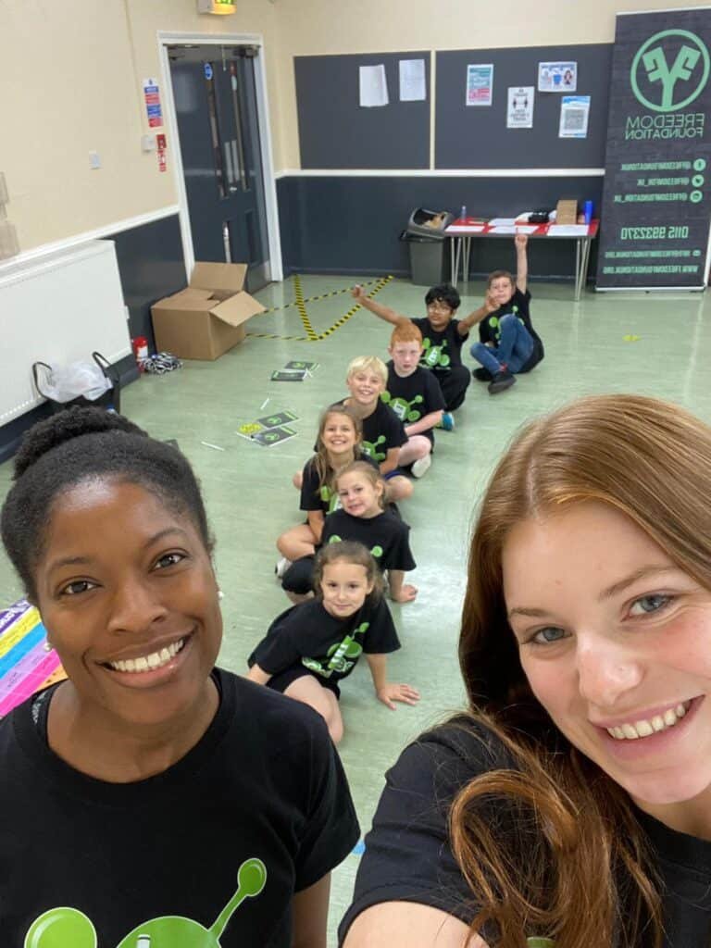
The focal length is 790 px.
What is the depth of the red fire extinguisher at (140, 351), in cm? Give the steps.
Edge pixels: (138, 336), (143, 370)
True span ≈ 25.0 cm
Apparent span = sqrt((143 - 138)^2 + (370 - 336)^2) = 34 px
Depth = focal length * true span / apparent span = 790 * 25.0 / 34 = 580.9 cm
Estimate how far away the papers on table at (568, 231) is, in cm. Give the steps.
Edge pixels: (547, 231), (589, 230)
True span ≈ 36.8 cm
Apparent span = sqrt((589 - 547)^2 + (231 - 230)^2) = 42 px
Depth = focal length * true span / apparent span = 790 * 36.8 / 42 = 692.2 cm
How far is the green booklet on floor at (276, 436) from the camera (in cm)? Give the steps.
Edge pixels: (255, 442), (293, 429)
True span ≈ 23.1 cm
Apparent span = sqrt((293 - 255)^2 + (442 - 429)^2) = 40 px
Depth = focal length * true span / apparent span = 790 * 23.1 / 40 = 456.2 cm
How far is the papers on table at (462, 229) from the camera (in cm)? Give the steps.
Edge pixels: (444, 230), (486, 229)
True span ≈ 38.4 cm
Apparent span = sqrt((486 - 444)^2 + (230 - 229)^2) = 42 px
Depth = focal length * true span / apparent span = 790 * 38.4 / 42 = 722.3 cm
